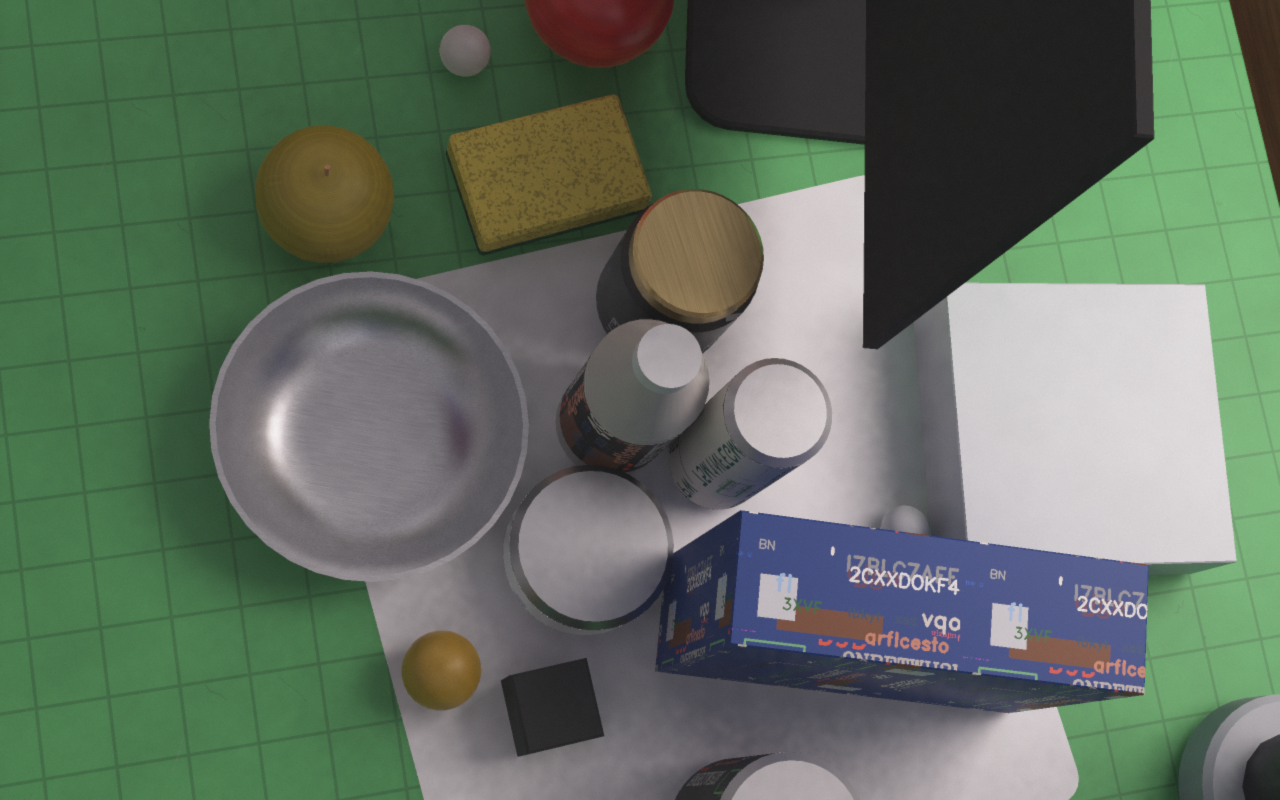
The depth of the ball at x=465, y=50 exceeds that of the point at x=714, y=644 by 15 cm.
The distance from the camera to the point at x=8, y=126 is 97 cm.
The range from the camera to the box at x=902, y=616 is 83 cm.
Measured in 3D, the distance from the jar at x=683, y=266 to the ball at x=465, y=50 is 19 cm.
